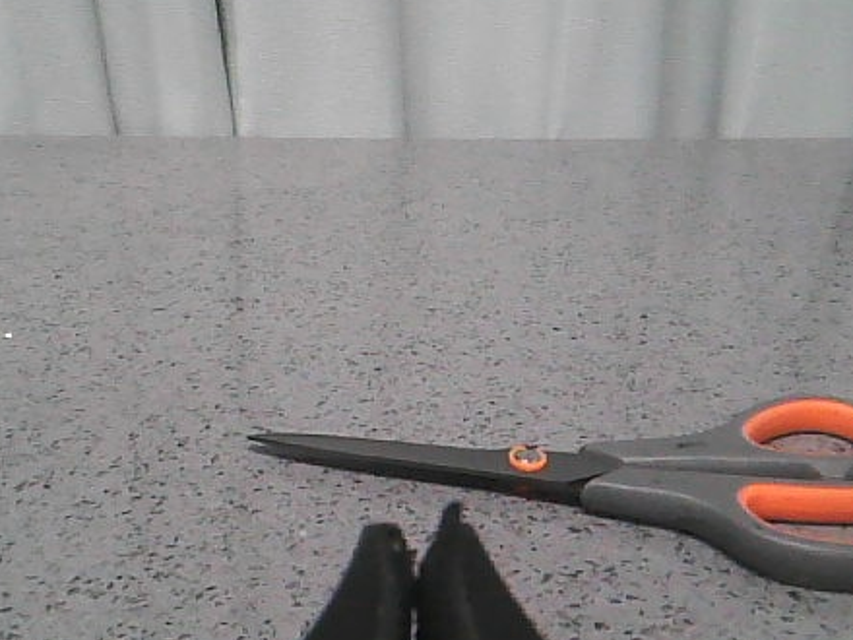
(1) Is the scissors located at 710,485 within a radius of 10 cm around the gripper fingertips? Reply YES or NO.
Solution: NO.
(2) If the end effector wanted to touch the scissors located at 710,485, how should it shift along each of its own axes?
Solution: Right: 7.8 cm; down: 5.6 cm; forward: 12.1 cm.
